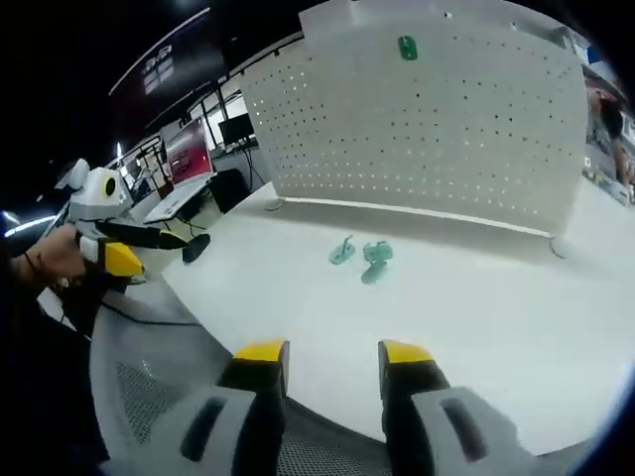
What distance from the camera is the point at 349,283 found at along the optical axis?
30.0 cm

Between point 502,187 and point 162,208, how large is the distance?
39.40 inches

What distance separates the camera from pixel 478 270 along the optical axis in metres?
0.254

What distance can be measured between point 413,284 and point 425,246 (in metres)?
0.082

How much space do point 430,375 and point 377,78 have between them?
37.5cm

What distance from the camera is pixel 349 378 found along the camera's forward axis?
192mm

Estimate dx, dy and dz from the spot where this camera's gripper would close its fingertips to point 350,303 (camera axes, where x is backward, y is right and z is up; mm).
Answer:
(-144, 16, -25)

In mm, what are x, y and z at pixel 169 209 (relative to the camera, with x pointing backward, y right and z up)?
(-556, -550, 116)

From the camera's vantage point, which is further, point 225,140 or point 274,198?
point 225,140

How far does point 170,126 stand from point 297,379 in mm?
6180

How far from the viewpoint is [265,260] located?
385 mm

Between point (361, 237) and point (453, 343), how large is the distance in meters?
0.239

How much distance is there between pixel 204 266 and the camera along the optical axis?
1.378ft

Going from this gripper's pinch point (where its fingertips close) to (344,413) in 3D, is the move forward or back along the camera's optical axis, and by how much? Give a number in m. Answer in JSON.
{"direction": "forward", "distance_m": 0.034}

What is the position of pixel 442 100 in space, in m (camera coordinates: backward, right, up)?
(-0.232, 0.171, 0.219)

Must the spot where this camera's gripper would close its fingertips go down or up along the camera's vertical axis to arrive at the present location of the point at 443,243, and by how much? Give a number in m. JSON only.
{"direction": "up", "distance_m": 0.056}

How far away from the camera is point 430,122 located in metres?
0.267

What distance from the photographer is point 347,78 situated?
0.914 ft

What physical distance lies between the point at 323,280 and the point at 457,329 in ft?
0.666

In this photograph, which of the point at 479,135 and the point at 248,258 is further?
the point at 248,258

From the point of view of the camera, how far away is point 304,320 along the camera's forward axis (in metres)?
0.265

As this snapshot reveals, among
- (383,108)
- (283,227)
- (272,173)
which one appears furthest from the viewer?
(272,173)

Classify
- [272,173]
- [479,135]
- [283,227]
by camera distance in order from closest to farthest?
[479,135], [283,227], [272,173]

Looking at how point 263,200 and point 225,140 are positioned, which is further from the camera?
point 225,140

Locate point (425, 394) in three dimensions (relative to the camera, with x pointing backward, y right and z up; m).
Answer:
(-0.052, 0.032, -0.051)

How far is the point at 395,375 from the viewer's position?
72mm

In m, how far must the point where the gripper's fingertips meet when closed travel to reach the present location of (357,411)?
0.119
